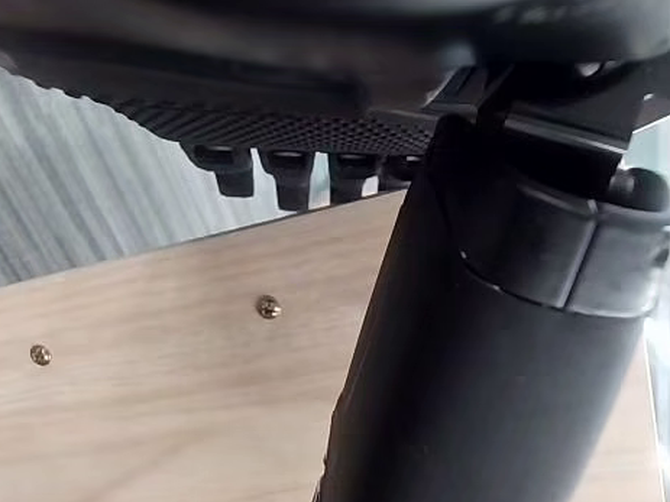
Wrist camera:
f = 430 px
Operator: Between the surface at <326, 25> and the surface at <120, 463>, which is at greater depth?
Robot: surface at <120, 463>
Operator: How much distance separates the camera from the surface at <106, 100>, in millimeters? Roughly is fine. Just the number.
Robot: 69
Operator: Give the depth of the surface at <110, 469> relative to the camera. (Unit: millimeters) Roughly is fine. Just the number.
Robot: 166
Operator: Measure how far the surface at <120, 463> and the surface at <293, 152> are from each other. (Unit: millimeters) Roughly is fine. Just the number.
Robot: 142
